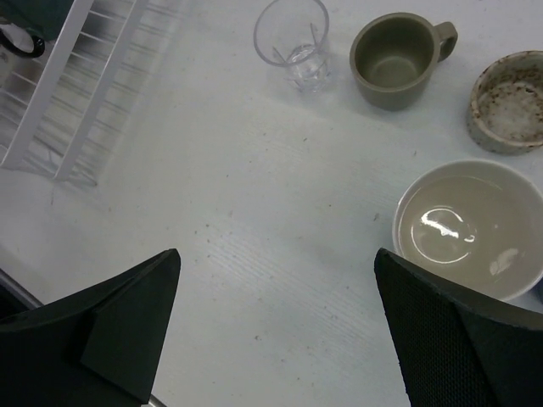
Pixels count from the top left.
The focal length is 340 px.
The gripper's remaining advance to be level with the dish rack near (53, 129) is 0.278 metres.
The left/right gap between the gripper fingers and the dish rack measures 0.297 metres left.
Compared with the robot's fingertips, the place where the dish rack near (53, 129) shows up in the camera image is higher.
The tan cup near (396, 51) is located 0.237 metres from the end effector's fingertips.
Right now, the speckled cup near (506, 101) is 0.243 metres from the gripper tips.
